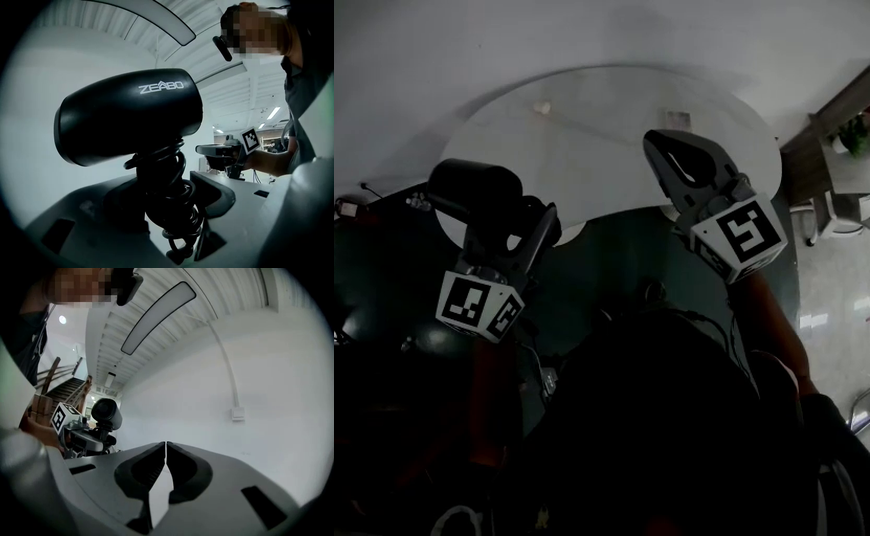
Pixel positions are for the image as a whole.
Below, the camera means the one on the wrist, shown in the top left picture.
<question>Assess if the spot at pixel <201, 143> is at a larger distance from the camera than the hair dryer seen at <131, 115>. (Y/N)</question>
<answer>Y.</answer>
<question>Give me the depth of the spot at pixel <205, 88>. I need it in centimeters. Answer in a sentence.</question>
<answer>The spot at pixel <205, 88> lies at roughly 158.5 centimeters from the camera.</answer>
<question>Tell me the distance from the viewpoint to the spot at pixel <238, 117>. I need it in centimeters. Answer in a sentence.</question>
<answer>In this image, the depth of the spot at pixel <238, 117> is roughly 280.7 centimeters.</answer>
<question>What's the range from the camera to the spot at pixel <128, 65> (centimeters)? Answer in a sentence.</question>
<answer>The estimated depth of the spot at pixel <128, 65> from the camera is 66.5 centimeters.</answer>
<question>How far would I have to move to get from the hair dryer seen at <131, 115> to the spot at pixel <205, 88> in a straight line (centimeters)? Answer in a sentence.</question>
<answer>Measured point to point, the hair dryer seen at <131, 115> and the spot at pixel <205, 88> are 205.1 centimeters apart.</answer>
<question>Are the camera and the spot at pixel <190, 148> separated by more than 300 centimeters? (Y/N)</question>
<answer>N.</answer>
